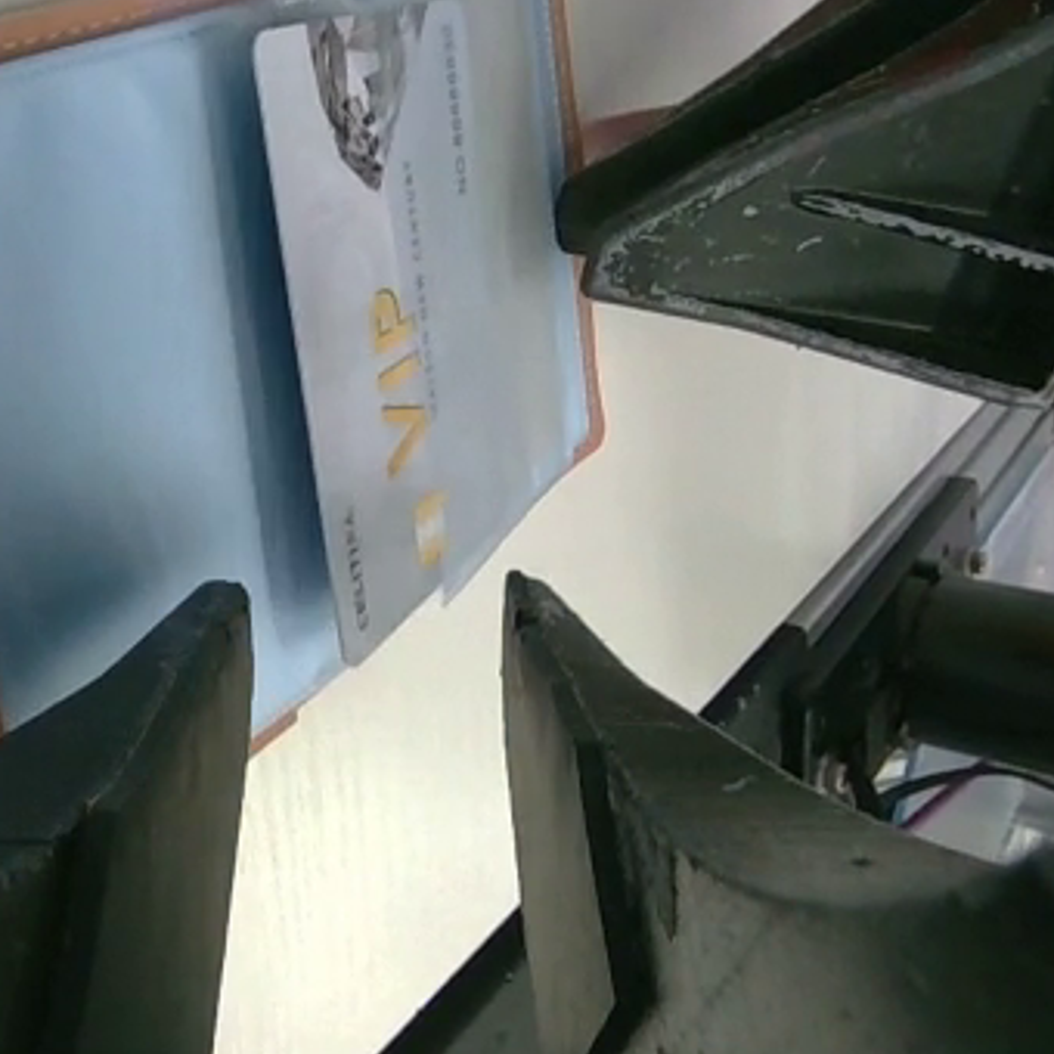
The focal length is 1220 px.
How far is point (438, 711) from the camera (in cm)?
22.3
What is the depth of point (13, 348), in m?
0.132
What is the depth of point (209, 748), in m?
0.109
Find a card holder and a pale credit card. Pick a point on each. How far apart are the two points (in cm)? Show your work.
Card holder: at (23, 420), depth: about 13.4 cm
Pale credit card: at (354, 88), depth: about 16.4 cm
Gap across the image: about 5.9 cm
Depth gap = 16.4 - 13.4 = 3.0 cm
Total distance = sqrt(gap across the image^2 + depth gap^2) = sqrt(5.9^2 + 3.0^2) = 6.6 cm
